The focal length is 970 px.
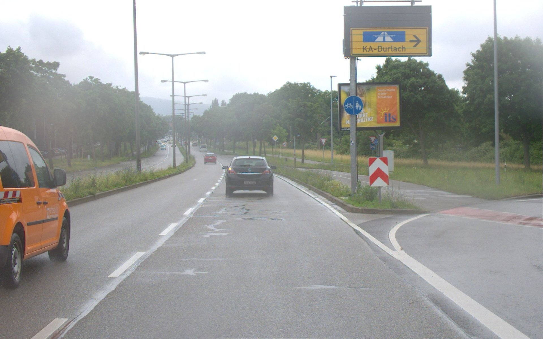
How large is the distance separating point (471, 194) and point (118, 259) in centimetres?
2210

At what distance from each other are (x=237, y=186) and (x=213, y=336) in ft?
82.0

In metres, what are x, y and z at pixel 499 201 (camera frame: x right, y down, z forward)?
(7.51, 1.16, 31.76)

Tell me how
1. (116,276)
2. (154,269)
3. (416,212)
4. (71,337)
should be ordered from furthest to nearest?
1. (416,212)
2. (154,269)
3. (116,276)
4. (71,337)

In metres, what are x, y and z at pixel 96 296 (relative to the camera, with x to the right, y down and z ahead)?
(-1.81, 1.36, 10.16)

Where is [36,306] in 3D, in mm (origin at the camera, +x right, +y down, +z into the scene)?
(-2273, 1361, 9426)

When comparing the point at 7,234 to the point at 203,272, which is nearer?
the point at 7,234

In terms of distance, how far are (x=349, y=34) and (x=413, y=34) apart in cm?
189

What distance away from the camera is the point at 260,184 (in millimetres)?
33096

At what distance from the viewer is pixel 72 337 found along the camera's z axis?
7991 mm

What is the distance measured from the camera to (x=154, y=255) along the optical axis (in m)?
14.3

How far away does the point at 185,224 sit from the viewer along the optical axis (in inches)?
794

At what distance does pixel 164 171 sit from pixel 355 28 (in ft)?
100

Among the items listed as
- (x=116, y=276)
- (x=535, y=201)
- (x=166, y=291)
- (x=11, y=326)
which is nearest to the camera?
(x=11, y=326)

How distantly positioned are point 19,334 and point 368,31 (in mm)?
22021

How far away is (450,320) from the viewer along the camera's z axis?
8.90m

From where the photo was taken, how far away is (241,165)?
109ft

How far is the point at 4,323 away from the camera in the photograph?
8.61m

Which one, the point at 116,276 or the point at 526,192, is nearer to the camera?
the point at 116,276

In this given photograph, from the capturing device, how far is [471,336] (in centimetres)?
805

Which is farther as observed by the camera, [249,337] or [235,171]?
[235,171]

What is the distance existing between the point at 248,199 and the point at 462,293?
2032 cm

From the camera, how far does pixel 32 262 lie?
1100 cm
